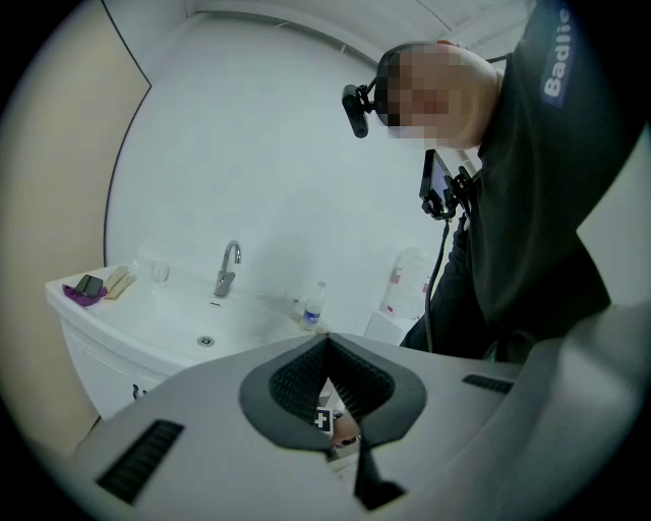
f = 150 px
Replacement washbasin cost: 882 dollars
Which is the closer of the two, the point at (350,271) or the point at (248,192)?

point at (248,192)

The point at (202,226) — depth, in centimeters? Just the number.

60.9

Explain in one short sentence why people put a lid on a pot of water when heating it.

A lid keeps the heat in, so the water boils faster.

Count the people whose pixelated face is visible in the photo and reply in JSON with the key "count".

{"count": 1}

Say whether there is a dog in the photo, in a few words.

No, there isn't.

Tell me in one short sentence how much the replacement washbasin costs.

The replacement washbasin costs 882 dollars.

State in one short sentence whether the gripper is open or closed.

The gripper is open, with a gap between its fingers.

